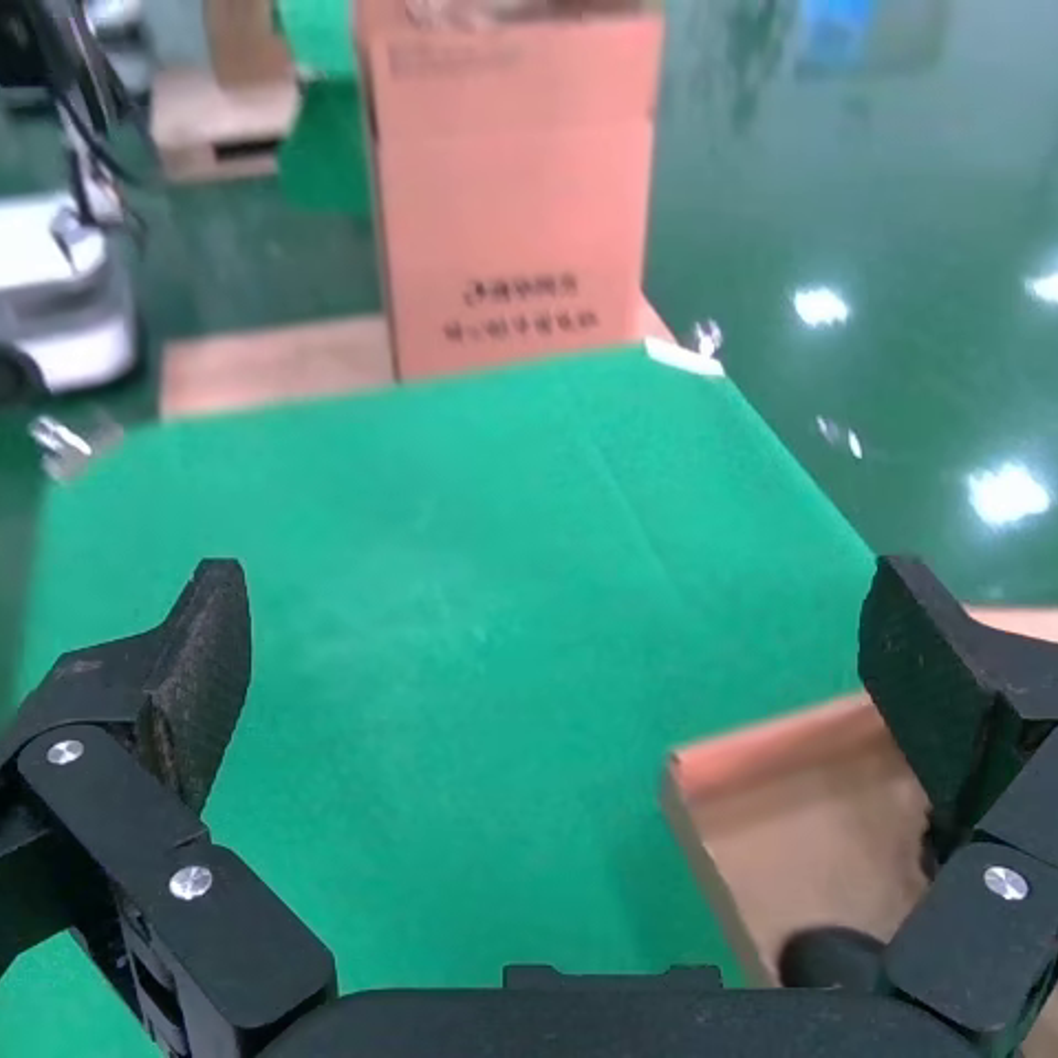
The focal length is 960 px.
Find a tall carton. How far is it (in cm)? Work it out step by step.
Location: (510, 179)
Edges: (373, 190), (651, 186)
Apparent span = sqrt((651 - 373)^2 + (190 - 186)^2) = 278 px
Real span: about 39.7 cm
Depth = focal length * real span / apparent span = 960 * 39.7 / 278 = 137.1 cm
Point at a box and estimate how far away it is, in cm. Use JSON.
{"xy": [792, 803], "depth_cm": 53.8}
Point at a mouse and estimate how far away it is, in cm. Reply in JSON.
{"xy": [836, 957], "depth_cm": 44.6}
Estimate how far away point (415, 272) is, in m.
1.414
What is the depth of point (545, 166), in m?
1.341
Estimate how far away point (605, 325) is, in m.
1.521
